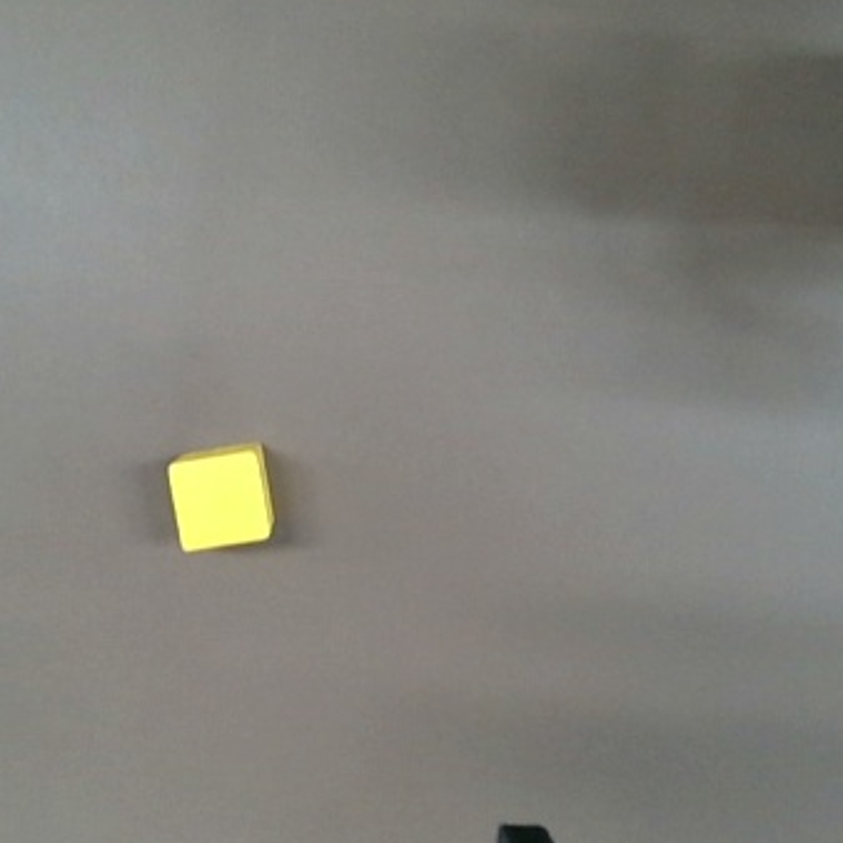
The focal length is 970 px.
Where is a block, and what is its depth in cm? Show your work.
Pixel: (223, 497)
Opposite edges: (172, 506), (273, 491)
Size in pixels = sqrt((273 - 172)^2 + (506 - 491)^2) = 102 px
Physical size: about 5.6 cm
Distance = focal length * physical size / size in pixels = 970 * 5.6 / 102 = 53.3 cm
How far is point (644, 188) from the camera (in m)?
0.54
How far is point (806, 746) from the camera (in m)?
0.59
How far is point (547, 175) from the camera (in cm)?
54.1
